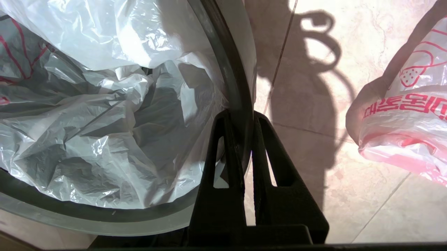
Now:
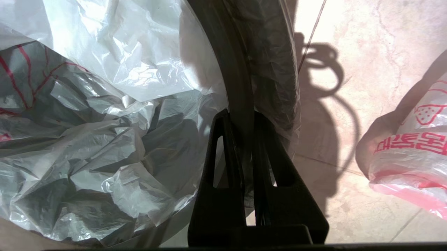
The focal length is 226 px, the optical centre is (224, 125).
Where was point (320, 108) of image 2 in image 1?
[308, 78]
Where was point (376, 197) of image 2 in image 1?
[368, 163]
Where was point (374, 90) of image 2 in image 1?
[360, 57]
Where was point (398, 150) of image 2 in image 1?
[383, 113]
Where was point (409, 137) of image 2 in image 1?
[393, 100]
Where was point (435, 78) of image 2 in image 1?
[420, 40]
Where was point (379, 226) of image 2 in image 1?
[371, 191]
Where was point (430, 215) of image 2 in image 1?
[420, 177]
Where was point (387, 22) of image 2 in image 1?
out of view
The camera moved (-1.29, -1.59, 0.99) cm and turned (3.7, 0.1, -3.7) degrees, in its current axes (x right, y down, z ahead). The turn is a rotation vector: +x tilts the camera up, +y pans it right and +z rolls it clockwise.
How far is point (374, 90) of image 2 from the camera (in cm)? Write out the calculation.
Same point in image 1: (360, 57)
Lens distortion: small
Corrected for the turn = (360, 57) rotated by (-3.7, -0.1, 3.7) degrees = (361, 81)
Parallax in x = 361 − 374 = -13 px
Pixels from centre = 361 − 224 = 137 px
Depth = (focal length × move right − pixels from centre × move ahead) ÷ parallax = (226 × (-1.29) − 137 × 0.99) ÷ (-13) = (-291.54 − 135.63) ÷ (-13) = -427.17 ÷ (-13) = 32.9 cm
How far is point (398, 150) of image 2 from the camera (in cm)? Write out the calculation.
Same point in image 1: (383, 113)
Lens distortion: small
Corrected for the turn = (383, 113) rotated by (-3.7, -0.1, 3.7) degrees = (382, 138)
Parallax in x = 382 − 398 = -16 px
Pixels from centre = 382 − 224 = 158 px
Depth = (focal length × move right − pixels from centre × move ahead) ÷ parallax = (226 × (-1.29) − 158 × 0.99) ÷ (-16) = (-291.54 − 156.42) ÷ (-16) = -447.96 ÷ (-16) = 28.0 cm
